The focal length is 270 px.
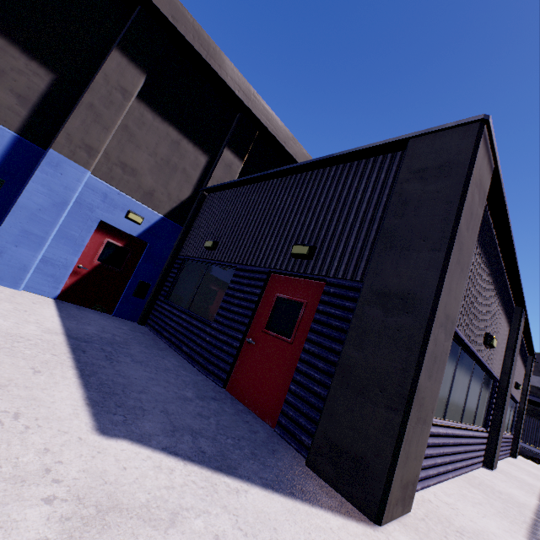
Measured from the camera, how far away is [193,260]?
8445 mm

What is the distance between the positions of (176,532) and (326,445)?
2063 millimetres

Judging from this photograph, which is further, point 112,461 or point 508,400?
point 508,400

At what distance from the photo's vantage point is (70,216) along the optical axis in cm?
738

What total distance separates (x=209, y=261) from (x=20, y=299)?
13.8 ft

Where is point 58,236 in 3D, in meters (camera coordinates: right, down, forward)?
(-5.68, -0.90, 7.25)

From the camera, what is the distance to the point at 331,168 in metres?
5.70

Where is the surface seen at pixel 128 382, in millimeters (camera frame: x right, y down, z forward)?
(-1987, 1584, 3797)

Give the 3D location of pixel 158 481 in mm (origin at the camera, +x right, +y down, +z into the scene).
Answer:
(-882, 1667, 2129)

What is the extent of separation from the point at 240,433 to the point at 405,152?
16.0 ft

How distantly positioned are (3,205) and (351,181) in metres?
8.32

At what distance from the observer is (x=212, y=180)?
9.79 m

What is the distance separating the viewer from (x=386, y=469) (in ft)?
9.18

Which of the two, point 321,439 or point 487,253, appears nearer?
point 321,439

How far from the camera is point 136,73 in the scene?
7875 mm

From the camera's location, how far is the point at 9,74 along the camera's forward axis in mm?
6551

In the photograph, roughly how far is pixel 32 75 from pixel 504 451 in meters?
20.7

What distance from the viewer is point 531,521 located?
15.6 ft

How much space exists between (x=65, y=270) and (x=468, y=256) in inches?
361

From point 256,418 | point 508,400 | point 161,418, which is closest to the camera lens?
point 161,418

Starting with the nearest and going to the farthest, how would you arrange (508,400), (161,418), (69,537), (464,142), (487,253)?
(69,537), (161,418), (464,142), (487,253), (508,400)

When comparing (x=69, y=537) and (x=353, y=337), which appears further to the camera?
(x=353, y=337)

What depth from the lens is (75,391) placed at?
2.98m
